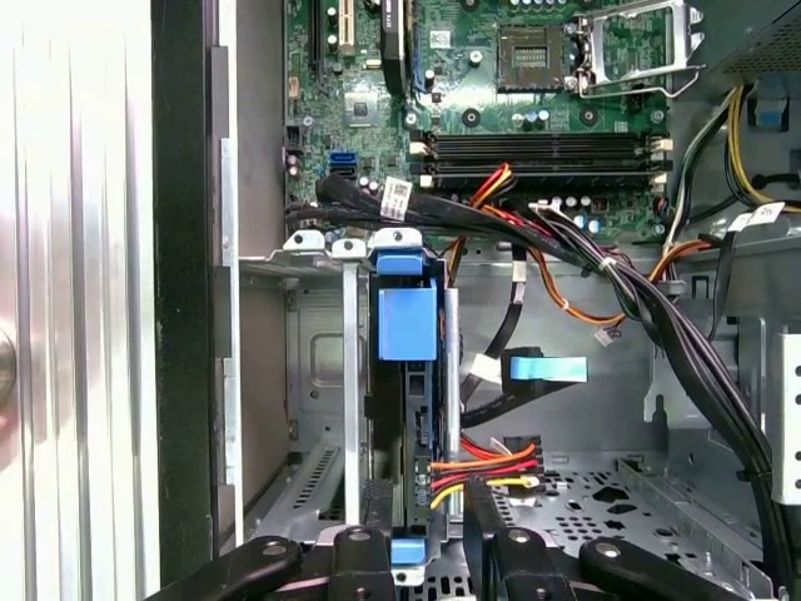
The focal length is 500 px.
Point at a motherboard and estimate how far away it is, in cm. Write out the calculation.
Position in the image: (427, 93)
Edge pixels: (285, 121), (666, 121)
Size in the image = 666 - 285 = 381 px
Actual size: about 24.2 cm
Depth = focal length * actual size / size in the image = 500 * 24.2 / 381 = 31.8 cm
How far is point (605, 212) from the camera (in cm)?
31.2
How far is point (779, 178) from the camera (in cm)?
31.8
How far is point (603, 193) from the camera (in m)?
0.31
